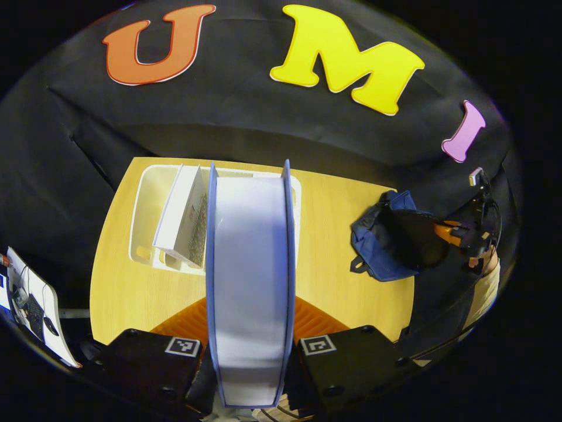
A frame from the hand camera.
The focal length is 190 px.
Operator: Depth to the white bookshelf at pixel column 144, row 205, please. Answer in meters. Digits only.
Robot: 0.351
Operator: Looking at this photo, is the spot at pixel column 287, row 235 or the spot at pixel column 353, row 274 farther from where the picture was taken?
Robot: spot at pixel column 353, row 274
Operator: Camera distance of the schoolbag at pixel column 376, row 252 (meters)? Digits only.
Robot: 0.541
